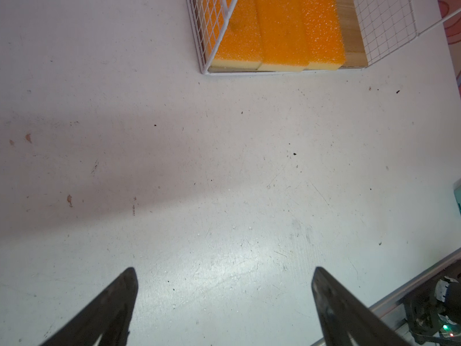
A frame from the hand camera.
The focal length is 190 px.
Before approaching the orange-backed sponge at column 279, row 13, the arm must first move 7.4 cm to the right and 14.4 cm up.
